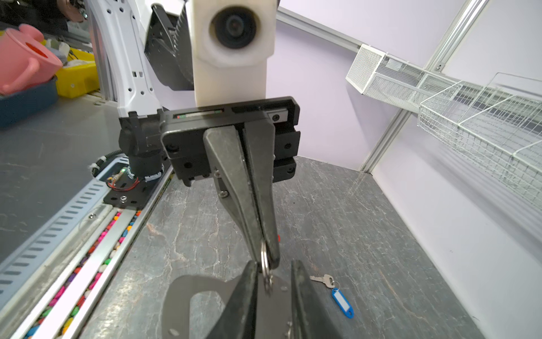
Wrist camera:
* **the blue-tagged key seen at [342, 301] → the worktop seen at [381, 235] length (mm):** 258
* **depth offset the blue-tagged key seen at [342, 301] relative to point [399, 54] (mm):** -279
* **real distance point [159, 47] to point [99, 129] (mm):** 445
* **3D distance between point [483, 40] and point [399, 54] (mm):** 199
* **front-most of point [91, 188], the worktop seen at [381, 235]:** point [91, 188]
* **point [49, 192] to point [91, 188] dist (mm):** 58
